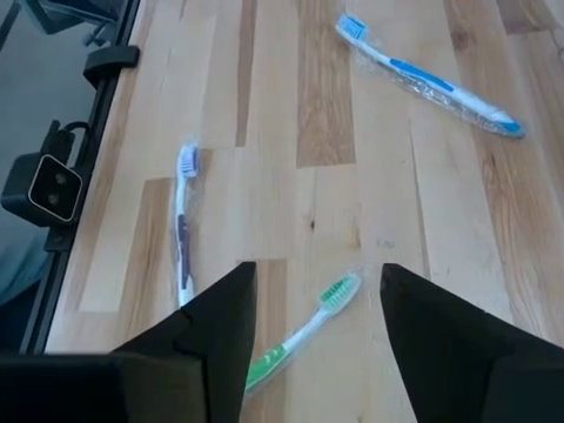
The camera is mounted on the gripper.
Looking through the camera, the green toothbrush at <301, 335> is about 24.3 centimeters away.
The range from the camera to point <380, 270> is 25.5 centimeters.
Point <443, 241> sits 25.5 centimeters from the camera.
Seen from the camera, point <267, 269> lies at a depth of 27.1 centimeters.
Looking through the camera, point <94, 334> is about 27.5 centimeters away.
The actual distance between point <326, 170> and point <380, 270> is close to 8.8 centimeters.
